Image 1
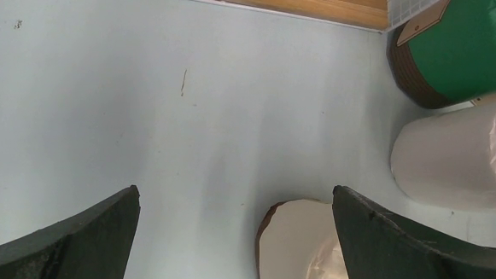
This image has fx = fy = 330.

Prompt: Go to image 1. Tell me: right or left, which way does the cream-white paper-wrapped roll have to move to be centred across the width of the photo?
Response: left

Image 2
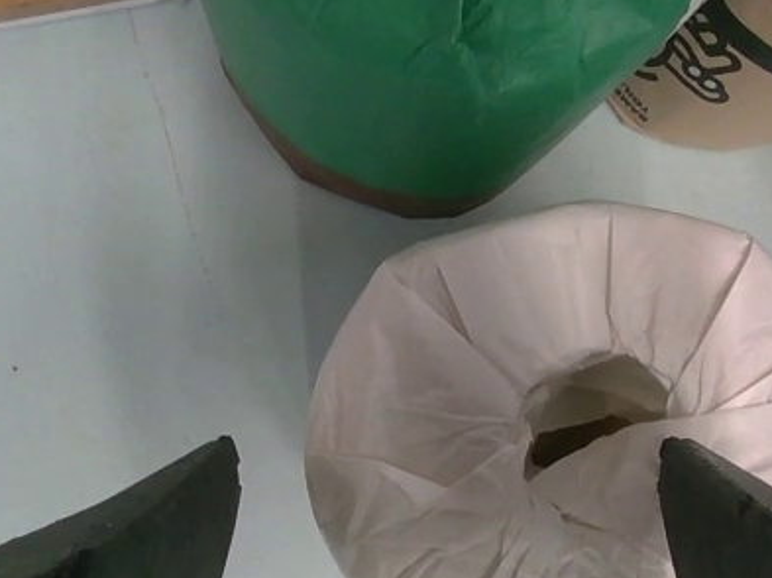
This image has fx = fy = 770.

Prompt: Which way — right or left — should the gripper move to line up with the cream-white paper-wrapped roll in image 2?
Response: right

